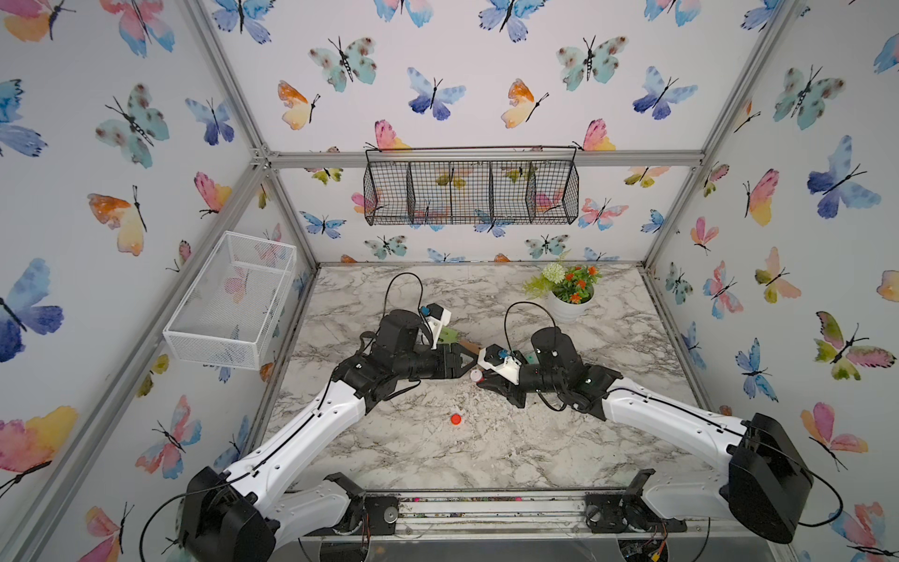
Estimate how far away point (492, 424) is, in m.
0.883
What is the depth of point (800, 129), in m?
0.699
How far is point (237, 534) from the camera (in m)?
0.372
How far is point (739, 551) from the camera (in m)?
0.720
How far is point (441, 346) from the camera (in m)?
0.657
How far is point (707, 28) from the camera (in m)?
0.754
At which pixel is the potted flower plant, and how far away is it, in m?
(568, 289), 0.997 m
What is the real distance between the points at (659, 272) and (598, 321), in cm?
35.2
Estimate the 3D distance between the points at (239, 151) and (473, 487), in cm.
100.2
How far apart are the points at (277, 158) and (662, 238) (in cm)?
118.9
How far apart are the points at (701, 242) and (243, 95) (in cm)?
125.5
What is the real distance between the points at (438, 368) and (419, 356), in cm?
4.5
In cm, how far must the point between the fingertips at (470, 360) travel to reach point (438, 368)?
10.3
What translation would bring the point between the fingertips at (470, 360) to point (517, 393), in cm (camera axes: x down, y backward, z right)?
5.6, 5.3, 9.1
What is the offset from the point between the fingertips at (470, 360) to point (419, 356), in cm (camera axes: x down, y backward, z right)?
-2.5, 9.8, -9.4
